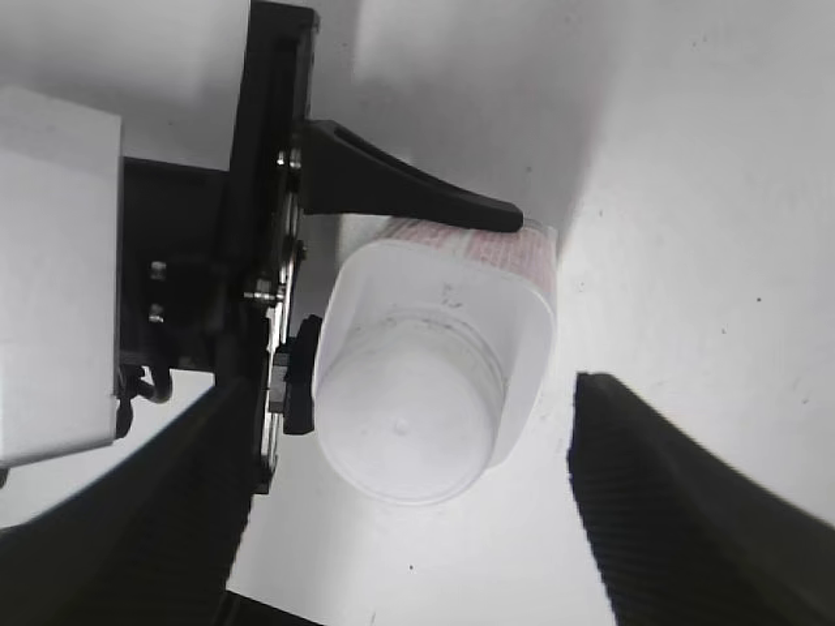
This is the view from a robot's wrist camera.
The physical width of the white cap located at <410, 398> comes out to 4 cm.
